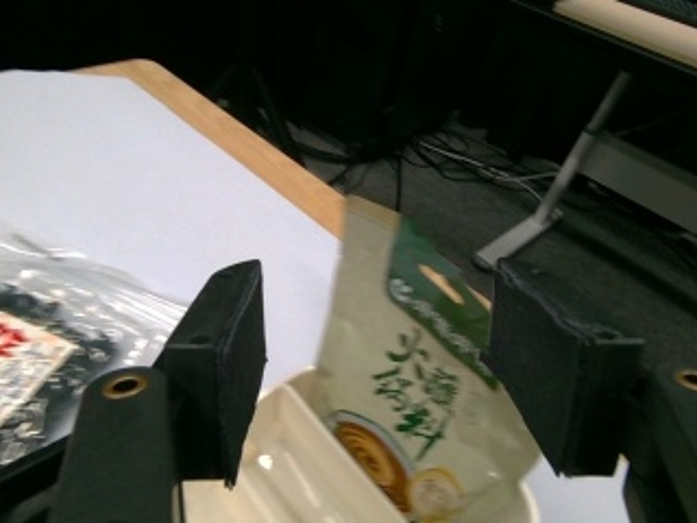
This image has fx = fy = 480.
Q: Could you estimate how far the cream bin at <284, 452> is from the camera (mm)? Answer in JSON.
A: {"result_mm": 293}
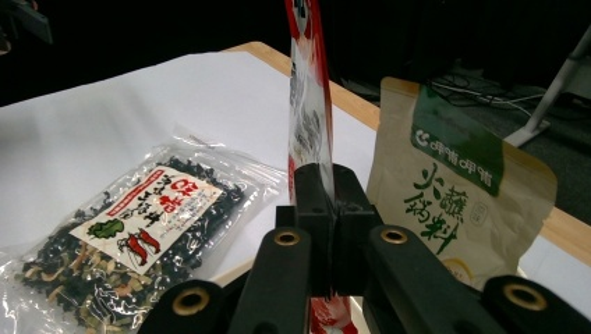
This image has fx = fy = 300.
Q: Could you estimate how far the beige pouch at <457, 188> is from the camera (mm)? Answer in JSON.
A: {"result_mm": 201}
